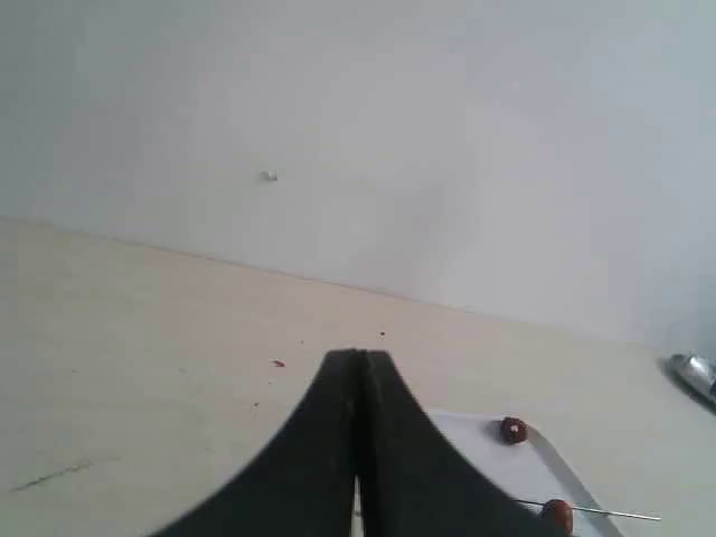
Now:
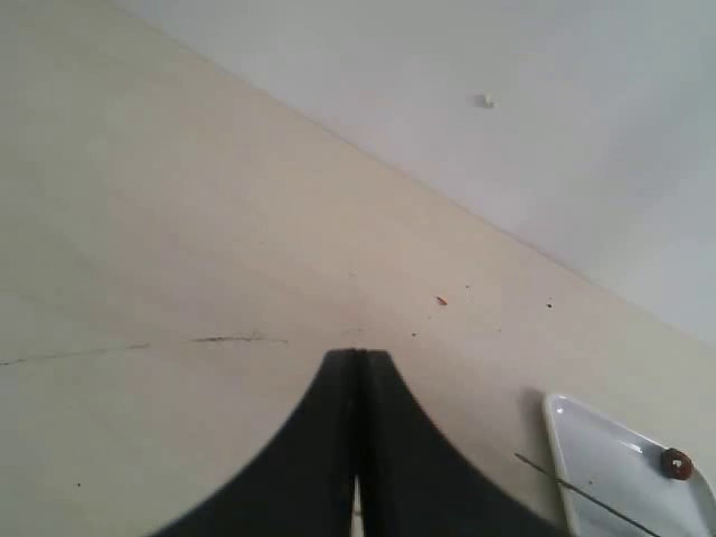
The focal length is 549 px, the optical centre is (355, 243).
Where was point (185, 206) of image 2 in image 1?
out of view
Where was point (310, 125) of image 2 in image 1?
[108, 242]
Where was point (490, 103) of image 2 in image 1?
[273, 177]
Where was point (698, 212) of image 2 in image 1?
[468, 217]
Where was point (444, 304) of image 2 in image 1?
[282, 366]
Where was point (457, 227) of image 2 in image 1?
[280, 292]
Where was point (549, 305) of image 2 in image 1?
[382, 333]
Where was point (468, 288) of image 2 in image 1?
[301, 343]
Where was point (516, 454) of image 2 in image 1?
hidden
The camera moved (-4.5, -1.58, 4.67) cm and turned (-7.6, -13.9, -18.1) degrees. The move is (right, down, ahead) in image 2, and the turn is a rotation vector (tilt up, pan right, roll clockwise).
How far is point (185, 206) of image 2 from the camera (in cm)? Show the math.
In image 1: out of view, so can't triangulate
Depth by eye ≈ 41.4 cm
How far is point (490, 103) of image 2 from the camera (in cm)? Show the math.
In image 1: (273, 177)
Lens distortion: small
Without the rotation = (273, 177) rotated by (7.6, 13.9, 18.1) degrees = (441, 101)
Disparity in x = 441 − 490 = -49 px
Pixels from centre = 441 − 355 = 86 px
Depth = (focal length × move right − pixels from centre × move ahead) / disparity = (549 × (-4.5) − 86 × 4.67) / (-49) = (-2470.5 − 401.62) / (-49) = -2872.12 / (-49) = 58.6 cm
